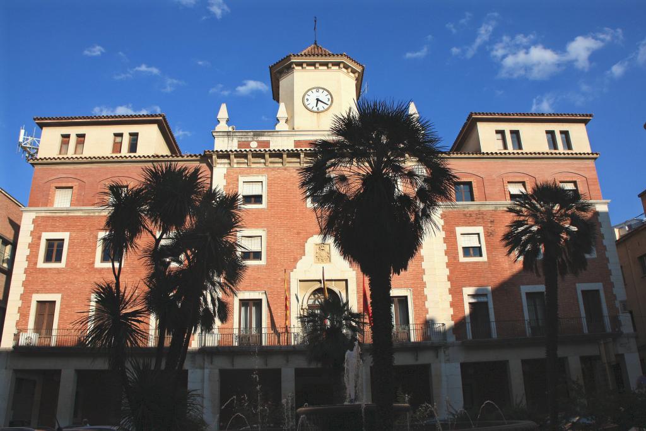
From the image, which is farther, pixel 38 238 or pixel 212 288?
pixel 38 238

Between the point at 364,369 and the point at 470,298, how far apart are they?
6.73m

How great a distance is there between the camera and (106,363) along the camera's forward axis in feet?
88.9

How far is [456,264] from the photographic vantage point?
29.7 m

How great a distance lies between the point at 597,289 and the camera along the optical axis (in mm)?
29594

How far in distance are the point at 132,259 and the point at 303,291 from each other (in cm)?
906

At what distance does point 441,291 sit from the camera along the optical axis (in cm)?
2903

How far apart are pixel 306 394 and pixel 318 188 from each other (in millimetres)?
16553

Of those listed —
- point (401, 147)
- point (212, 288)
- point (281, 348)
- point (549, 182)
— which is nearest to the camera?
point (401, 147)

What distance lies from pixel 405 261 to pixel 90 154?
22.2 m

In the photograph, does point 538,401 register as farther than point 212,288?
Yes

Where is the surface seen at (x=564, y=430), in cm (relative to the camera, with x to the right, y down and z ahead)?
(842, 749, 1967)

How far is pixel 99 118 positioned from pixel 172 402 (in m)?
22.1

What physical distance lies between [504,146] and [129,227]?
22916 mm

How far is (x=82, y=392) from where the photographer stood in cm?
2917

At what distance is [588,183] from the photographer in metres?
31.5

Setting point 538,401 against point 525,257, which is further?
point 538,401

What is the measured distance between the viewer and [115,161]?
30641 mm

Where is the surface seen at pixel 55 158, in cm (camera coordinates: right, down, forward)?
(-1447, -310, 3055)

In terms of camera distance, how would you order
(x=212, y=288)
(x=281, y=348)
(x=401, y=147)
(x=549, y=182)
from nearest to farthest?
(x=401, y=147) → (x=212, y=288) → (x=281, y=348) → (x=549, y=182)

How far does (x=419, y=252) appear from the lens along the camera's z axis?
29625mm

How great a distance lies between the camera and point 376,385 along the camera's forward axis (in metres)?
13.5

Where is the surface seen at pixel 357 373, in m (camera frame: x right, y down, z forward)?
(1.46, 6.72, 23.98)
